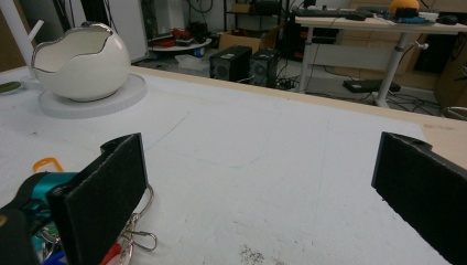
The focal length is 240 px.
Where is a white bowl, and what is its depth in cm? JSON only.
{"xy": [79, 63], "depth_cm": 31.8}
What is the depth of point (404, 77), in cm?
211.5
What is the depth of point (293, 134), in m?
0.32
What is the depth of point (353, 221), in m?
0.21
